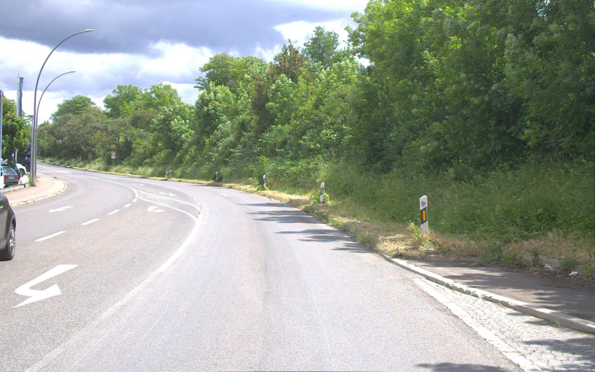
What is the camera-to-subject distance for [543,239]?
1850 centimetres

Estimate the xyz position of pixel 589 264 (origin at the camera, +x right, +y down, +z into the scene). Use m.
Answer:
(4.27, 1.19, 15.41)

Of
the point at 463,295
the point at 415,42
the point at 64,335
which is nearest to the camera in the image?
the point at 64,335

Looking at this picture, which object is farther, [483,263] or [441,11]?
[441,11]

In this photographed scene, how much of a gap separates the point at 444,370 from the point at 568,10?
55.4ft

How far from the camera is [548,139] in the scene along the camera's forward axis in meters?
21.5

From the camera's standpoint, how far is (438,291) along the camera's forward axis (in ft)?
44.4

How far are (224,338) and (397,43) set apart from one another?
2580cm

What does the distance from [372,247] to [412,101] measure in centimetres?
1222

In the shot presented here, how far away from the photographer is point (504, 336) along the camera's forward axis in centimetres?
989

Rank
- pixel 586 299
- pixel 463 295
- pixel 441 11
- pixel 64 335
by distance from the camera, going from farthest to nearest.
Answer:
pixel 441 11, pixel 463 295, pixel 586 299, pixel 64 335

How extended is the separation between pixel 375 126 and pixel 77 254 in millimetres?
20811

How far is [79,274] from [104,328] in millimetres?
4985

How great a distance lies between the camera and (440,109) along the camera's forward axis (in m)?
26.6

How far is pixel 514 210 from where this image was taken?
19.6m

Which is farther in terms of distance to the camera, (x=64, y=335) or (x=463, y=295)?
(x=463, y=295)

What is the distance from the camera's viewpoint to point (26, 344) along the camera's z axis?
912 centimetres

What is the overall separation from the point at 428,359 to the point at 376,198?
86.6 ft

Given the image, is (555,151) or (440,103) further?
(440,103)

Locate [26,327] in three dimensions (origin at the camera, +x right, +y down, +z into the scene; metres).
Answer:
(-2.54, 1.37, 10.03)

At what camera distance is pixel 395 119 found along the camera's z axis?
38.1 m

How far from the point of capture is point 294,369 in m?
8.15

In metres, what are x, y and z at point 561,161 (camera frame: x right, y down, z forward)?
(5.99, -0.45, 23.91)
